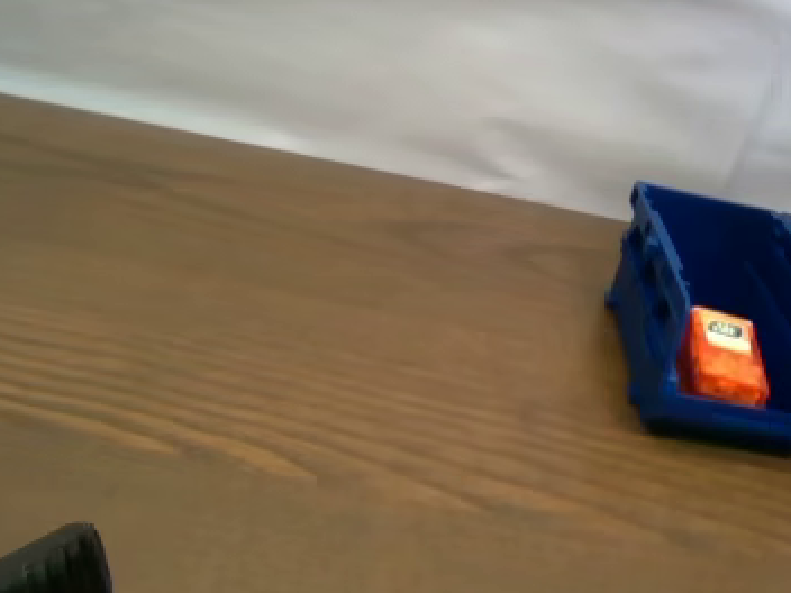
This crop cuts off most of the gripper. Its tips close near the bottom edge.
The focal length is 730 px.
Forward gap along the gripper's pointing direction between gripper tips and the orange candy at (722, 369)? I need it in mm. Around 260 mm to go.
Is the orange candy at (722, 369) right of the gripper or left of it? I'm going with right.
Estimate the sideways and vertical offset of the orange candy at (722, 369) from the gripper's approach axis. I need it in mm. Shift 127 mm right and 122 mm down.
